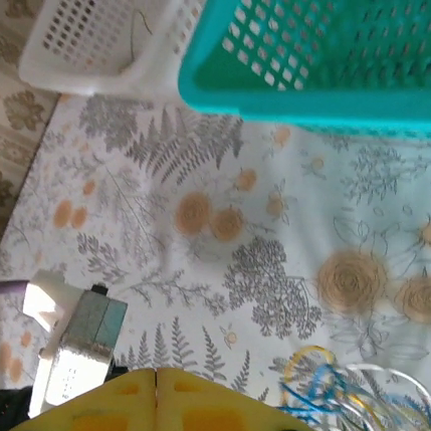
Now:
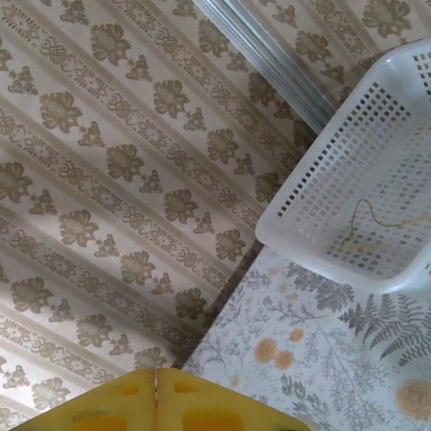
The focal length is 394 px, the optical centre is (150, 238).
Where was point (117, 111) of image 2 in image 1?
out of view
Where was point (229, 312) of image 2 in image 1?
[30, 186]
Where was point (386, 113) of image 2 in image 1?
out of view
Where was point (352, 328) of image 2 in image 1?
[136, 161]
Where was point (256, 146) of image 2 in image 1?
out of view
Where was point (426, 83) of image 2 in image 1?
out of view
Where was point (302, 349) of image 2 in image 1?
[94, 200]
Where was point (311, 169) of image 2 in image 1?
out of view
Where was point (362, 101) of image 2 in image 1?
out of view
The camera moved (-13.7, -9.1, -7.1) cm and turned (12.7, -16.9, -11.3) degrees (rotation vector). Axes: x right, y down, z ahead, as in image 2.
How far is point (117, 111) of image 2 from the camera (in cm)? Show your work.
Match in image 1: out of view, so can't triangulate
Estimated depth ≈ 67.2 cm
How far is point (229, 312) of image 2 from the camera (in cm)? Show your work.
Match in image 1: (30, 186)
Lens distortion: small
Corrected for the turn = (30, 186) rotated by (-12.7, 16.9, 11.3) degrees = (153, 264)
Parallax in x = 153 - 229 = -76 px
Pixels from centre = 153 - 150 = 3 px
Depth = (focal length * move right - pixels from centre * move ahead) / parallax = (394 * (-13.7) - 3 * (-7.1)) / (-76) = (-5397.8 - (-21.3)) / (-76) = -5376.5 / (-76) = 70.7 cm
